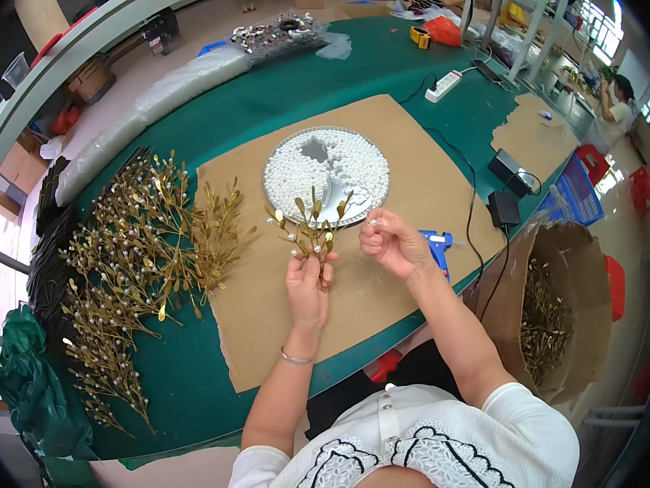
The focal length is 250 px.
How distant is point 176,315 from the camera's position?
43.1cm

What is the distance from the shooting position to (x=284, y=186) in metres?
0.50

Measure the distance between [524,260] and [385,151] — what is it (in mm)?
425

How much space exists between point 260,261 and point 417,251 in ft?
0.93

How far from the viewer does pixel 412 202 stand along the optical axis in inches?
18.65

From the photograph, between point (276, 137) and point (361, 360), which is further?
point (276, 137)

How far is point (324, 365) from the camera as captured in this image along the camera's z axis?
1.307 feet

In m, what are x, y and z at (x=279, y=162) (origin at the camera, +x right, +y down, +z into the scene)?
(-0.099, -0.179, 0.521)

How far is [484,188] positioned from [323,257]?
0.44 m

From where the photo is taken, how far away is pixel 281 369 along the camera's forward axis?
0.35 metres

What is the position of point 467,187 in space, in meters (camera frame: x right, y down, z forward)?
(0.327, -0.126, 0.497)

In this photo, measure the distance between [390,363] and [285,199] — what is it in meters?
0.57

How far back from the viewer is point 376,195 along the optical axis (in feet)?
1.60

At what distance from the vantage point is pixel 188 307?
43.8cm

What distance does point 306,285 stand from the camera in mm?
369

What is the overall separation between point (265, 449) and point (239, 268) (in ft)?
1.06

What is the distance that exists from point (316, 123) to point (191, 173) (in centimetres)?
33.6

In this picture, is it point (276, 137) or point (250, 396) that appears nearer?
point (250, 396)

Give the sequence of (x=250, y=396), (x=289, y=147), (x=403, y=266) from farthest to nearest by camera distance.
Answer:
(x=289, y=147) → (x=250, y=396) → (x=403, y=266)

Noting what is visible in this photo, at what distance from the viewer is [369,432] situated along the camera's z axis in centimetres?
24.7

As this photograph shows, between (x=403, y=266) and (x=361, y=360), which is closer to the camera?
(x=403, y=266)

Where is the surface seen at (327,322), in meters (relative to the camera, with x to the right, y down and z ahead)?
(0.005, 0.134, 0.413)

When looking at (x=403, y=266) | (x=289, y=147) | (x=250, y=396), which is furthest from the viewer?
(x=289, y=147)
